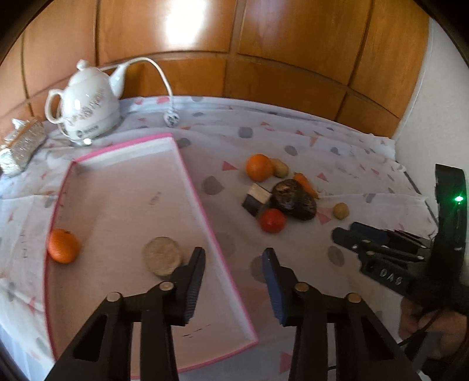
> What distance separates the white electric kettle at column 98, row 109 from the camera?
Looks like 0.256 m.
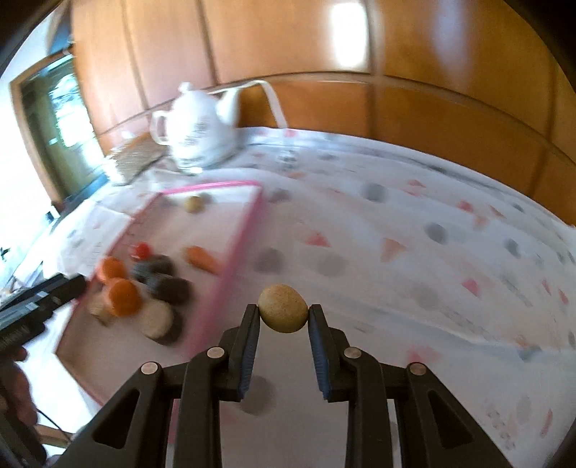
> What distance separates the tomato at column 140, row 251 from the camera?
Looks like 0.231 m.
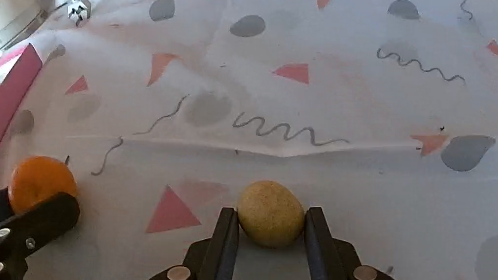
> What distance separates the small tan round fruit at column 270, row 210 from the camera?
Looks like 0.112 m.
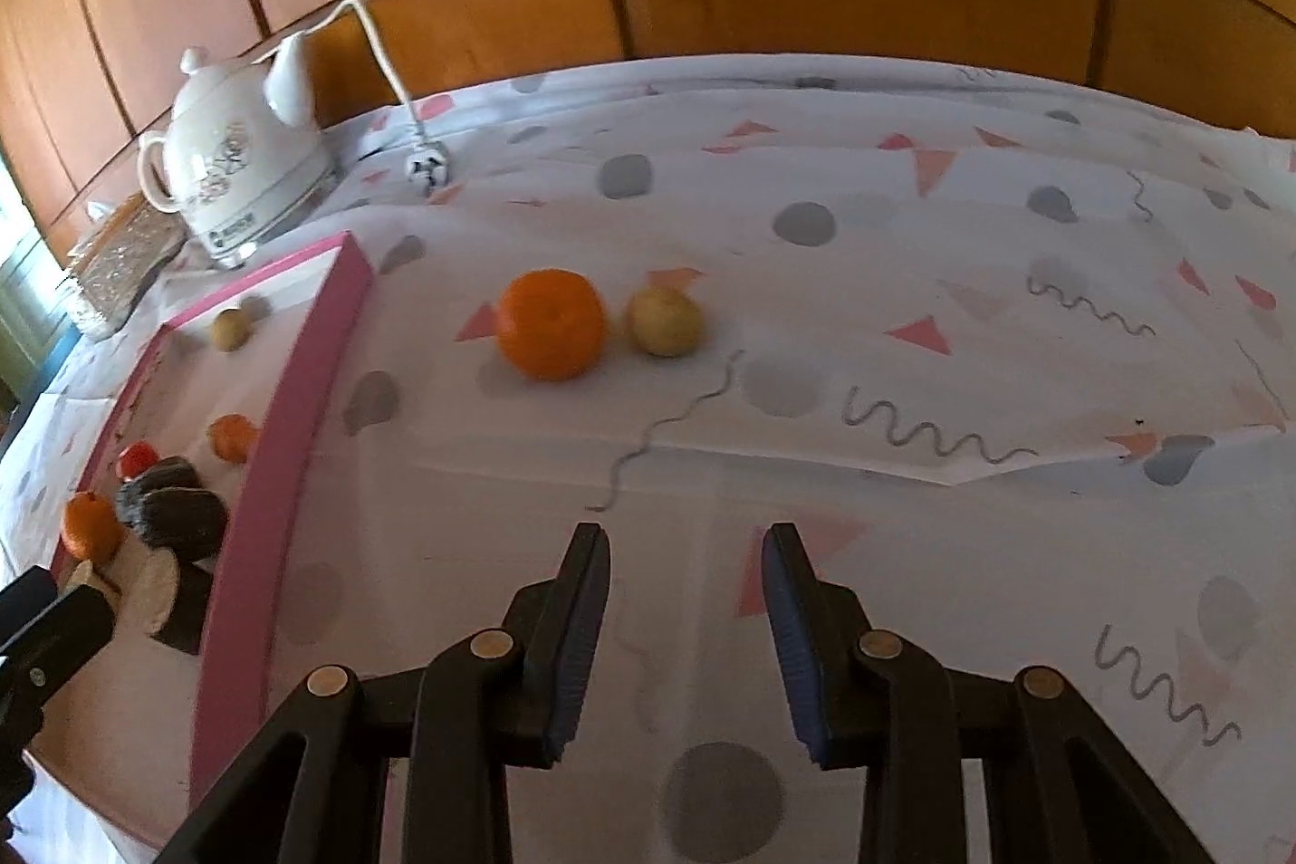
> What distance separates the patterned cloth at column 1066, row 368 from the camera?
Looks like 0.181 m.
